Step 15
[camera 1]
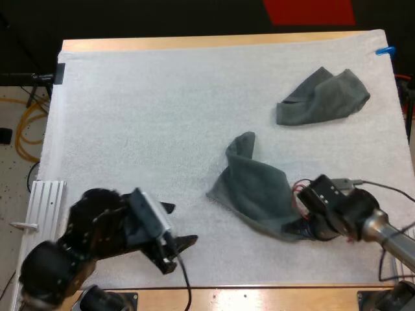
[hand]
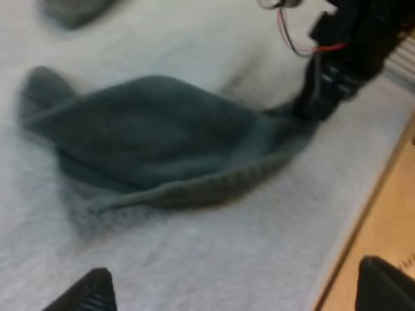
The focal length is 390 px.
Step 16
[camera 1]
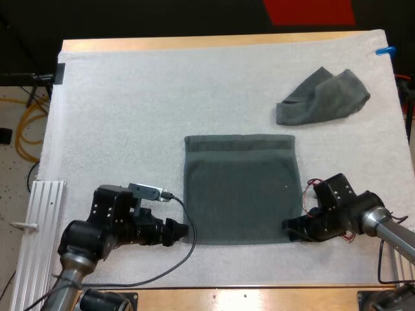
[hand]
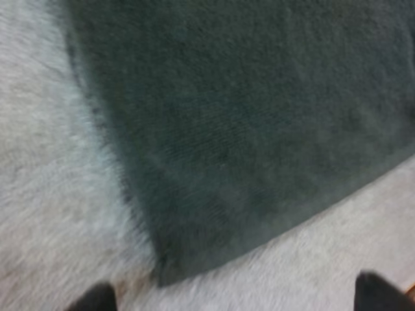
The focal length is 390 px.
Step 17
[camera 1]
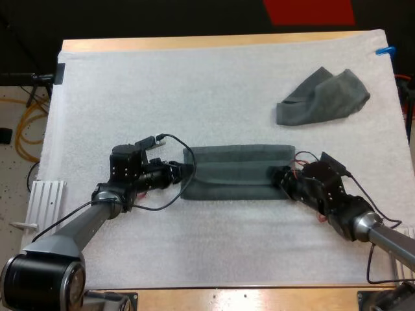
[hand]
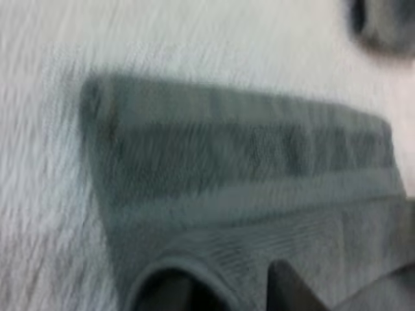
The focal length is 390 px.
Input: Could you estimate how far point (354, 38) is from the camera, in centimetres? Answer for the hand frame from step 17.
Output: The depth is 26.7 centimetres.
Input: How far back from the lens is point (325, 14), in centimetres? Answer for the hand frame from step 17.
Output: The camera is 24.1 centimetres from point (325, 14).
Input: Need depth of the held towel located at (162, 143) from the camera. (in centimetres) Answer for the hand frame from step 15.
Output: It's roughly 39.0 centimetres from the lens.
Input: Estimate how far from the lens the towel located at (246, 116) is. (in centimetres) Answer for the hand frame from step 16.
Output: Estimated at 21.7 centimetres.
